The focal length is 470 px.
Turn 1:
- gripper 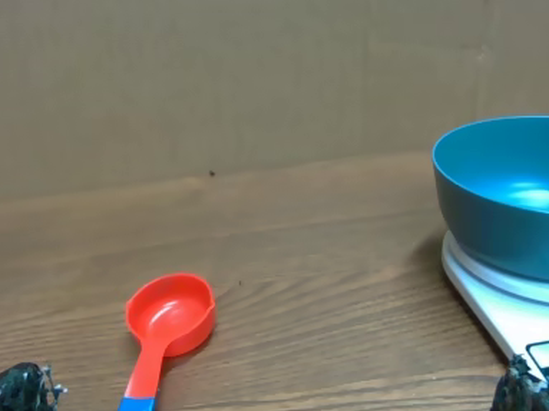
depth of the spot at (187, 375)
31.3 centimeters
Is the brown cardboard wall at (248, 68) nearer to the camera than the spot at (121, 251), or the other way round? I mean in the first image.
The spot at (121, 251)
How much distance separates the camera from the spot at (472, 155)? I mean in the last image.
39.2 centimeters
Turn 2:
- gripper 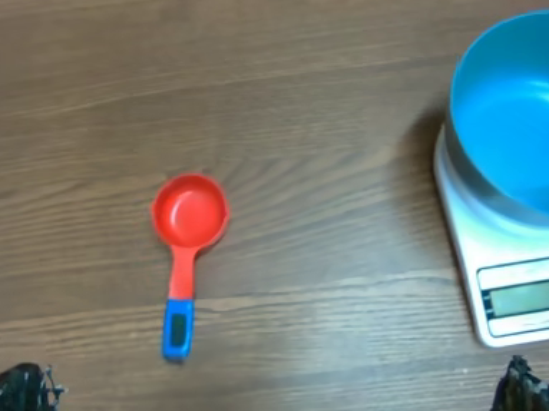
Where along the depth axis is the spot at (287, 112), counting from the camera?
45.0 centimeters
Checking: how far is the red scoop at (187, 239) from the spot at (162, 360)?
10.1 centimeters
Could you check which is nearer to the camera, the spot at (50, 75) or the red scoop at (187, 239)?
The red scoop at (187, 239)
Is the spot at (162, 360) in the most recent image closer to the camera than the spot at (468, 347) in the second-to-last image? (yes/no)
No
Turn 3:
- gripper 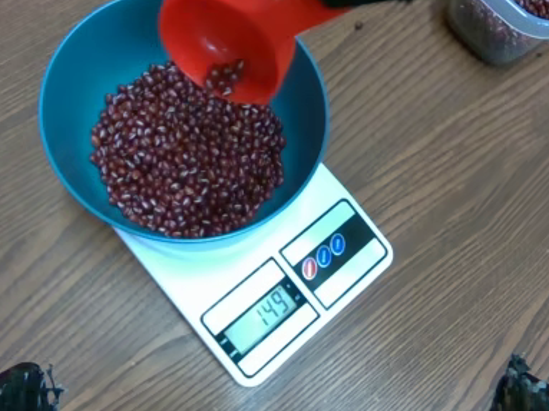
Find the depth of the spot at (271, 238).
33.6 centimeters
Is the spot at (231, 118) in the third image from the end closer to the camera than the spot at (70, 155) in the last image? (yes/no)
No
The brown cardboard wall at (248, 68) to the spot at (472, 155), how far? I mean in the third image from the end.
28.9 centimeters
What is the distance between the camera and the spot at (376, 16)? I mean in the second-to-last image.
48.4 centimeters
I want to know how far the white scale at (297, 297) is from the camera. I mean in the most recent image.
33.1 centimeters
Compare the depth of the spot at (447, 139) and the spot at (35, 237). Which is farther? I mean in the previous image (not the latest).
The spot at (35, 237)
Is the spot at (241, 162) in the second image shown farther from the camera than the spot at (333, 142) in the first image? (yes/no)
No
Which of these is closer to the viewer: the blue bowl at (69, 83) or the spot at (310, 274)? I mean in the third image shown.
The blue bowl at (69, 83)
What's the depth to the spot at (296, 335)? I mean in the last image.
32.4 centimeters
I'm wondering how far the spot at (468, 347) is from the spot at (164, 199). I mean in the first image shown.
37.8 centimeters
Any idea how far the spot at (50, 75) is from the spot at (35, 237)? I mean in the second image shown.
17.2 centimeters
